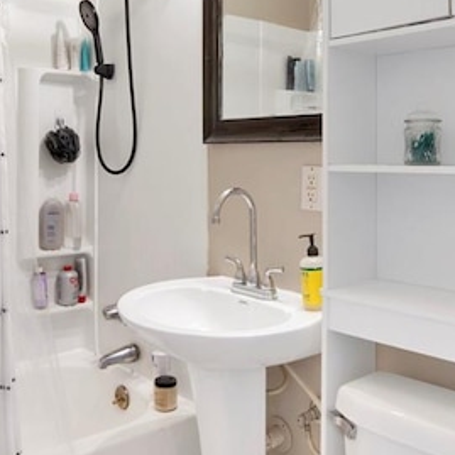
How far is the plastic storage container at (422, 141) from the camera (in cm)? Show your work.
Endpoints: (422, 110), (422, 165)
True size: about 11.7 cm
Apparent size = 165 - 110 = 55 px
Focal length: about 620 px
Depth = focal length * true size / apparent size = 620 * 11.7 / 55 = 131.9 cm
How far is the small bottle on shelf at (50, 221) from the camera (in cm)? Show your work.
Endpoints: (51, 198), (51, 250)
True size: about 21.0 cm
Apparent size = 250 - 198 = 52 px
Depth = focal length * true size / apparent size = 620 * 21.0 / 52 = 250.4 cm
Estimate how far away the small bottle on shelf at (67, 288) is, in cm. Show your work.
Endpoints: (67, 264), (67, 307)
True size: about 17.1 cm
Apparent size = 307 - 264 = 43 px
Depth = focal length * true size / apparent size = 620 * 17.1 / 43 = 246.6 cm
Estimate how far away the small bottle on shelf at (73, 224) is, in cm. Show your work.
Endpoints: (74, 192), (74, 250)
True size: about 23.8 cm
Apparent size = 250 - 192 = 58 px
Depth = focal length * true size / apparent size = 620 * 23.8 / 58 = 254.4 cm
